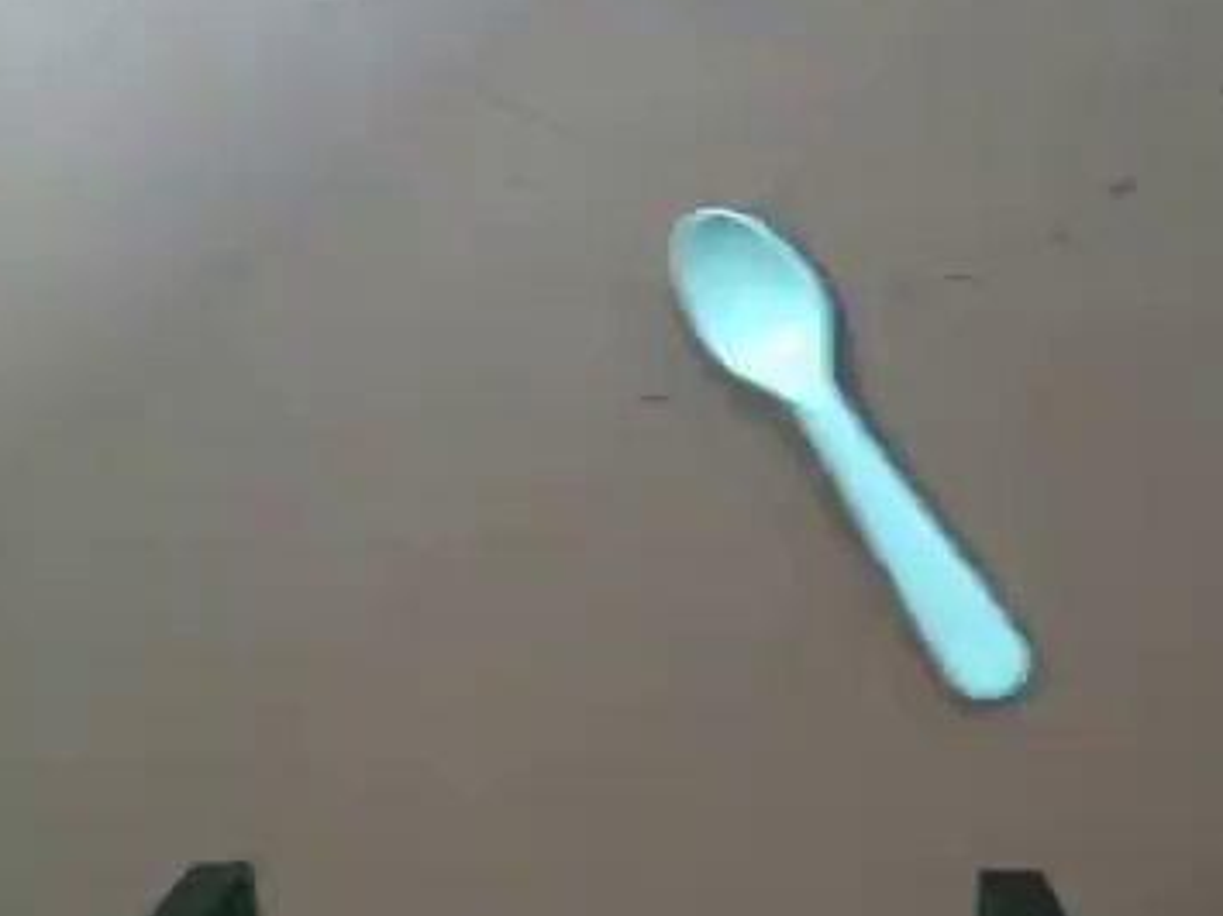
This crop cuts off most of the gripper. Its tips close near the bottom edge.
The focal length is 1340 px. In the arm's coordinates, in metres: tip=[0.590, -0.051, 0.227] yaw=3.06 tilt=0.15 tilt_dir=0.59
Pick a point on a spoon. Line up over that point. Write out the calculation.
Spoon: at (838, 452)
Spot straight below the gripper: (763, 461)
Gap right in the image ~ 0.021 m
Gap up in the image ~ 0.004 m
Image right, in the arm's axes = (cos(yaw), sin(yaw)) = (cos(3.06), sin(3.06)) = (-0.997, 0.082)
Image up, in the arm's axes = (-sin(yaw), cos(yaw)) = (-0.082, -0.997)
Move = gap right * image right + gap up * image up = 0.021 * (-0.997, 0.082) + 0.004 * (-0.082, -0.997) = (-0.021, -0.002) m
New position = tip + move = (0.590, -0.051) + (-0.021, -0.002) = (0.569, -0.053) m
Length of the move = sqrt((-0.021)**2 + (-0.002)**2) = 0.021 m
Lined up before moving (within 0.02 m)? 0.021 >= 0.02, so no
